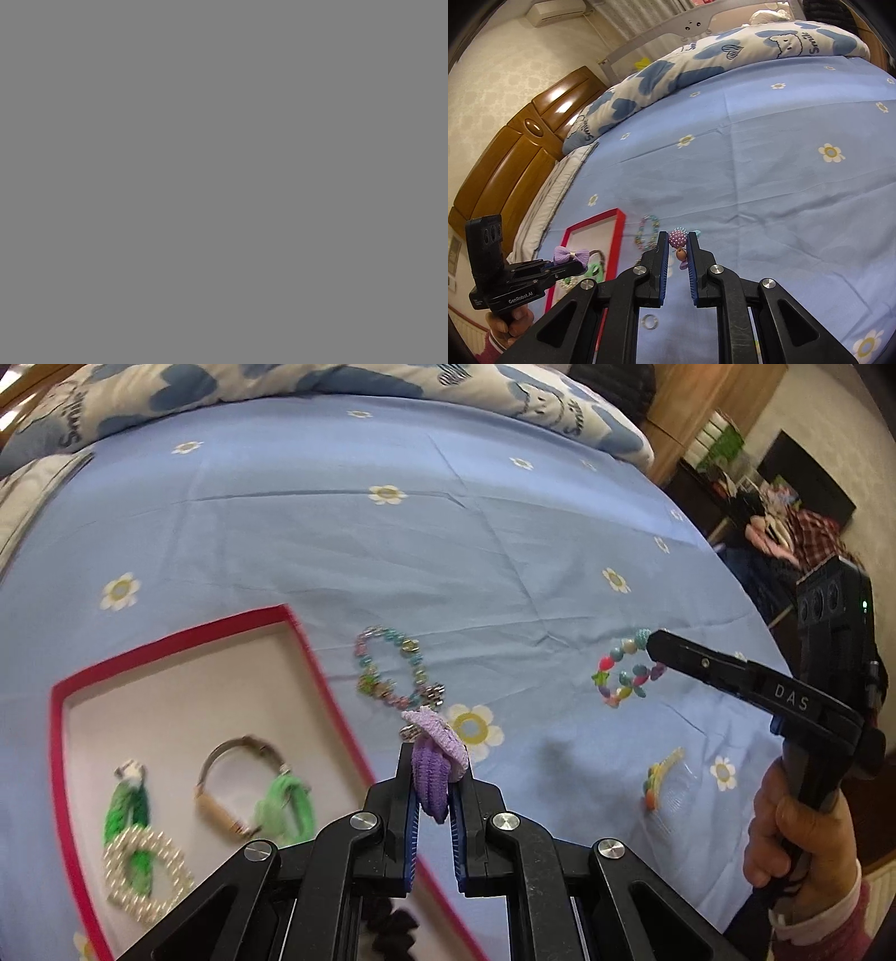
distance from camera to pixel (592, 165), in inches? Approx. 26.5 inches
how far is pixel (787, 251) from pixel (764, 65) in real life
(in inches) Approx. 27.6 inches
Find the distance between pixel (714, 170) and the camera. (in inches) Approx. 12.3 inches
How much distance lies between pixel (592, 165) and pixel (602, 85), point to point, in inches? Approx. 49.4 inches
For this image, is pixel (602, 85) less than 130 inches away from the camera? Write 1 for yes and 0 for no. 1
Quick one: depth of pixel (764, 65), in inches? Approx. 19.0 inches
